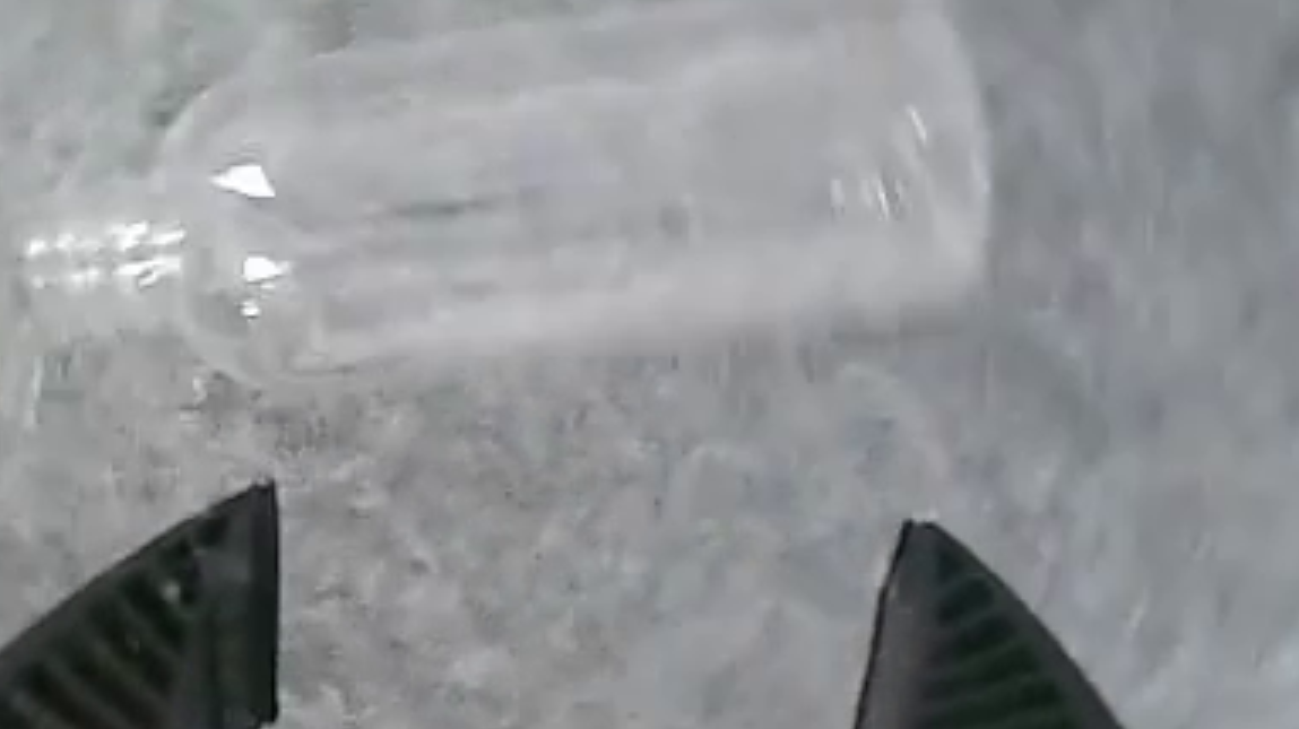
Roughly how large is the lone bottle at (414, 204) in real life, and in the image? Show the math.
Real size: about 13.6 cm
Opposite edges: (21, 256), (986, 129)
Apparent size = sqrt((986 - 21)^2 + (256 - 129)^2) = 973 px
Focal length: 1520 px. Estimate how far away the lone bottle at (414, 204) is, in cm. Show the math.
Distance = focal length * real size / apparent size = 1520 * 13.6 / 973 = 21.2 cm
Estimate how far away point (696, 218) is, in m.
0.22
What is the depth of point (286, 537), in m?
0.23
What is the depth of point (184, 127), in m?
0.21
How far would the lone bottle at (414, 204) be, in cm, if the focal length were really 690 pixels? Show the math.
Distance = focal length * real size / apparent size = 690 * 13.6 / 973 = 9.6 cm
